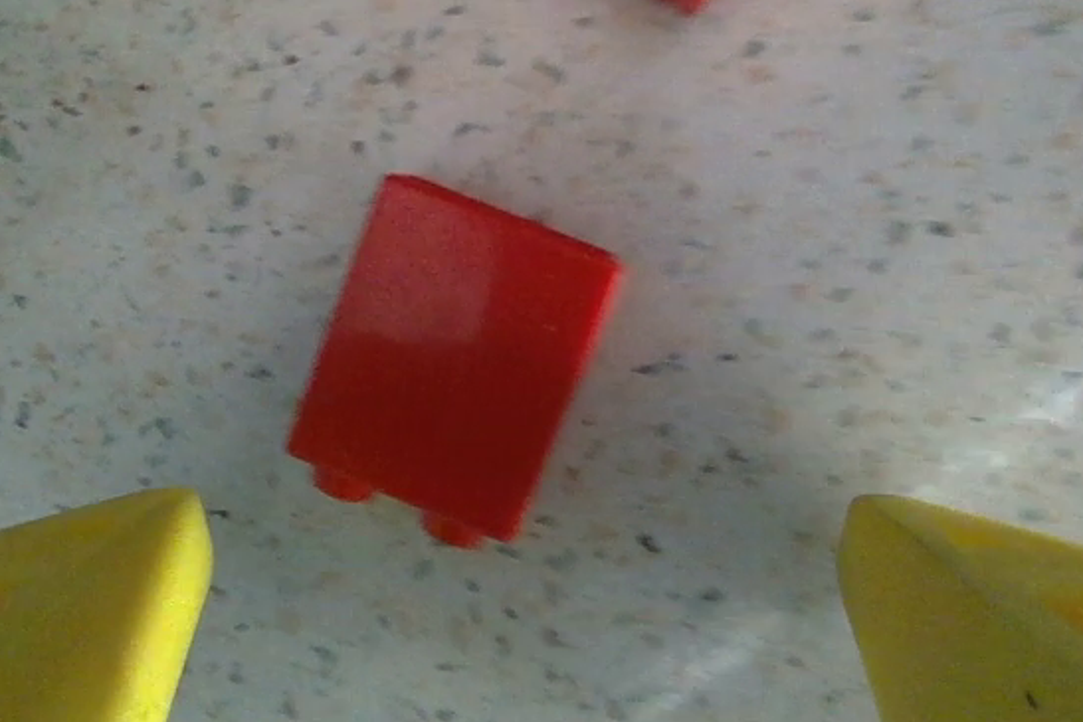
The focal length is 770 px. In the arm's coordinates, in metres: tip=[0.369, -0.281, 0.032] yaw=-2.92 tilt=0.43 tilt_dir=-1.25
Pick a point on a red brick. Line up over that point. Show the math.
Red brick: at (452, 380)
Going straight down, the gripper lands at: (522, 523)
Error right in the image: about -0.008 m
Error up in the image: about 0.018 m
Image right, in the arm's axes = (cos(yaw), sin(yaw)) = (cos(-2.92), sin(-2.92)) = (-0.976, -0.220)
Image up, in the arm's axes = (-sin(yaw), cos(yaw)) = (0.220, -0.976)
Move = error right * image right + error up * image up = -0.008 * (-0.976, -0.220) + 0.018 * (0.220, -0.976) = (0.012, -0.016) m
Goal = tip + move = (0.369, -0.281) + (0.012, -0.016) = (0.381, -0.297) m
Distance to move = sqrt(0.012^2 + (-0.016)^2) = 0.02000 m
Lined up already (within 0.02 m)? 0.02000 >= 0.02, so no
